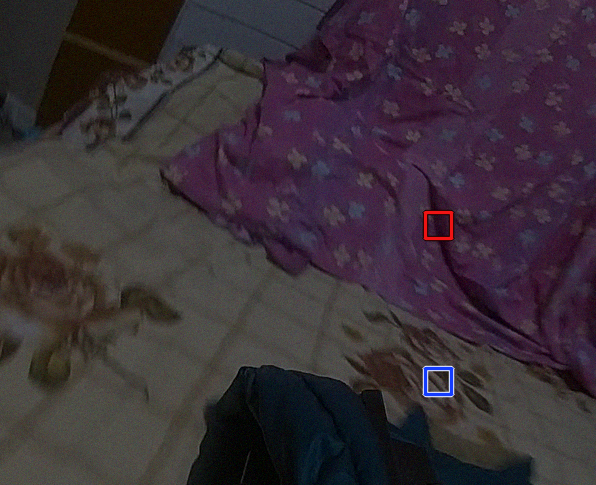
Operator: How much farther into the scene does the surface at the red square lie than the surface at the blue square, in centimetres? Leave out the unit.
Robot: 43
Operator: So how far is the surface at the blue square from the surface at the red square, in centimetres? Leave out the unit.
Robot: 52
